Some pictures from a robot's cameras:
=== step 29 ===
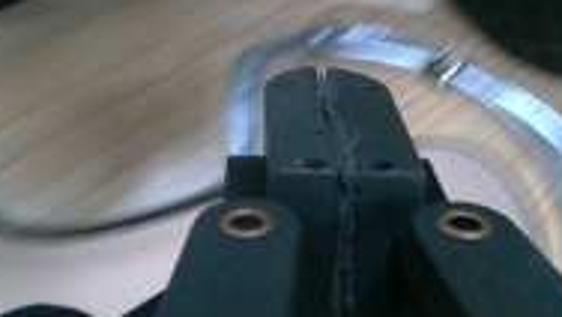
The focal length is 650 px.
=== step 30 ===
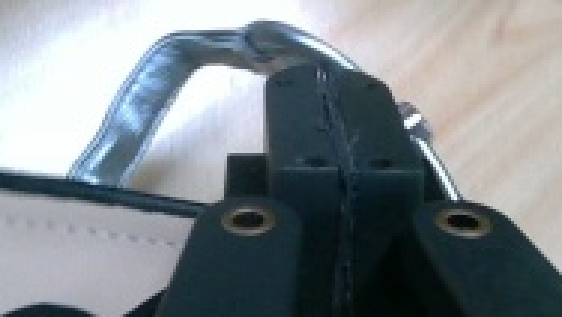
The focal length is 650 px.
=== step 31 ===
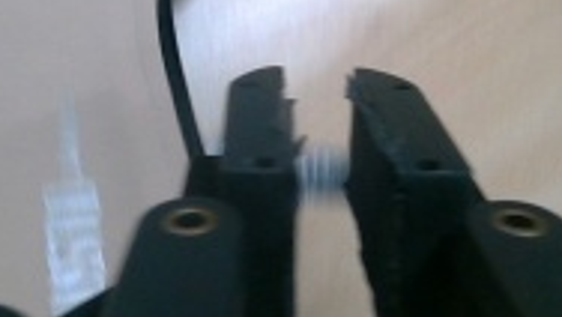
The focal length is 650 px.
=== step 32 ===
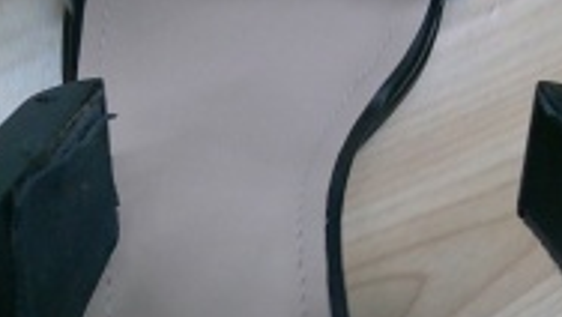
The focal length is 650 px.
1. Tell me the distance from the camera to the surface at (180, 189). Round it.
13 centimeters
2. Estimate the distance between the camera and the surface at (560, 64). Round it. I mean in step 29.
24 centimeters
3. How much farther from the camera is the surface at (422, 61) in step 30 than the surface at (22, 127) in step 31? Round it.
3 centimeters
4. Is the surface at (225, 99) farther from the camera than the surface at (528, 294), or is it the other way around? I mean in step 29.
the surface at (225, 99)
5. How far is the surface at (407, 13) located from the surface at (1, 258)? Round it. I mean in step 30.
12 centimeters
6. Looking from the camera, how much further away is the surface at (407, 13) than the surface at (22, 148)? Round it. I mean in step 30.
4 centimeters
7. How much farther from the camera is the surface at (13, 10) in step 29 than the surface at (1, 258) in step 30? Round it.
7 centimeters
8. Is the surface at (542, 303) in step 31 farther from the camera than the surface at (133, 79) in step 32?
no
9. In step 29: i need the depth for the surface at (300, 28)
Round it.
23 centimeters
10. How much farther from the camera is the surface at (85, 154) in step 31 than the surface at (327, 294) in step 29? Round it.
6 centimeters
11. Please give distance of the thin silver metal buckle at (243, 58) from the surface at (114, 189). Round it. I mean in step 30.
5 centimeters
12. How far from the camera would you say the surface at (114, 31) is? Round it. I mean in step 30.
16 centimeters
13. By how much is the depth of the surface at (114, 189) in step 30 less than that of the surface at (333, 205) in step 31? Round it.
4 centimeters
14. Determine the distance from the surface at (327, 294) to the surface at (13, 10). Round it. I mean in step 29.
16 centimeters
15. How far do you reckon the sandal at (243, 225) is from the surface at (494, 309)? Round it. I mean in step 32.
7 centimeters
